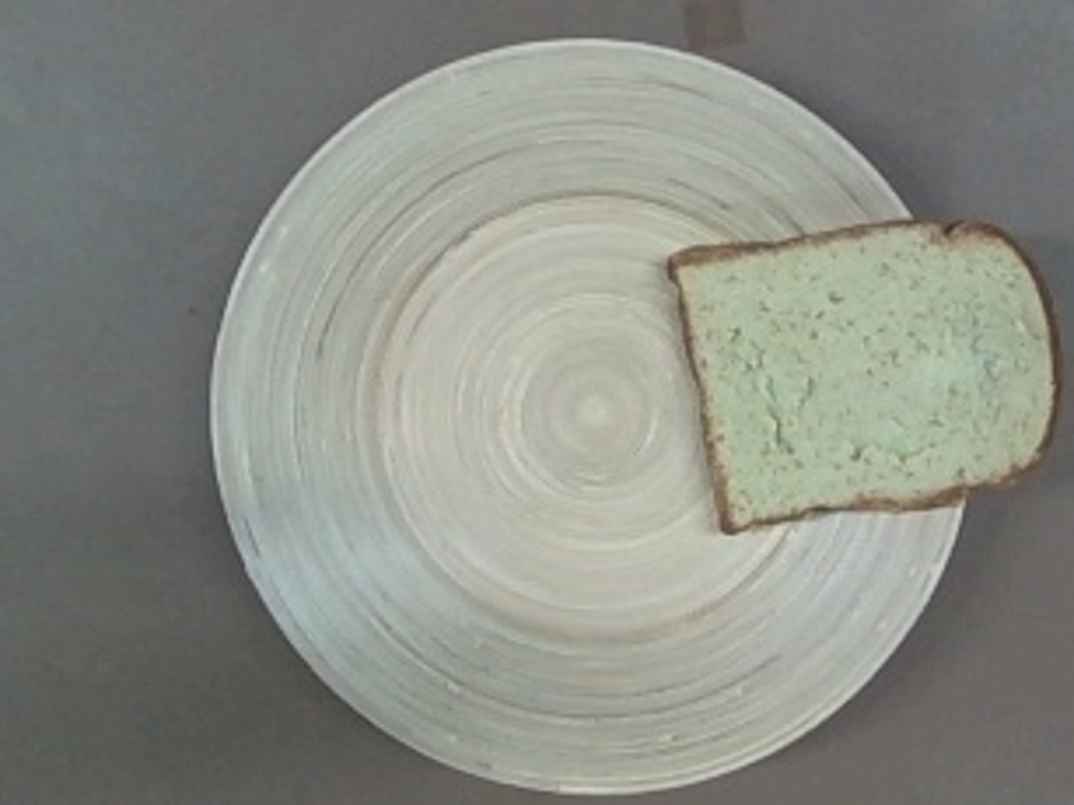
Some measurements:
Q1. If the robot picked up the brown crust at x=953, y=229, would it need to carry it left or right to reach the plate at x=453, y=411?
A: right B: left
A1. B

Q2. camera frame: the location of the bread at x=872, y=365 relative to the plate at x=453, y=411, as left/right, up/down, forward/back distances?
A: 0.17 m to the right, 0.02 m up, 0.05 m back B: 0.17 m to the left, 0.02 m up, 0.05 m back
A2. A

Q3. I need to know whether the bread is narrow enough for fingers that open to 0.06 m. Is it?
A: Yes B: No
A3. B

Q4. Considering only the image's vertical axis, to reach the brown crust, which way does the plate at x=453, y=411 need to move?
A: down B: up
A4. B

